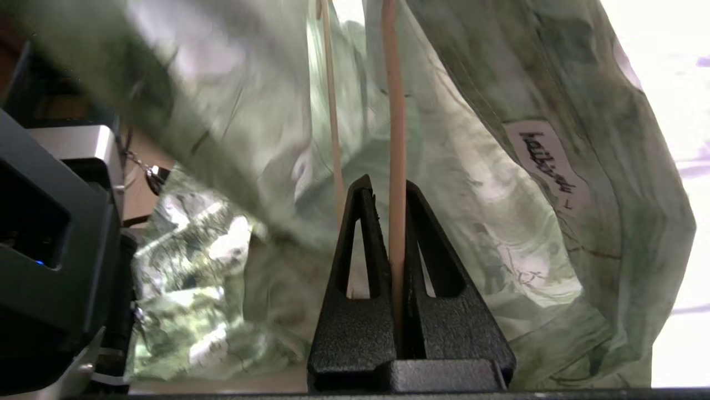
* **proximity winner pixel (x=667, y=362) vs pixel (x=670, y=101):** pixel (x=667, y=362)
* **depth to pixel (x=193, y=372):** 0.319 metres
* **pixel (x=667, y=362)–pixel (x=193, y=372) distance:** 0.382 metres
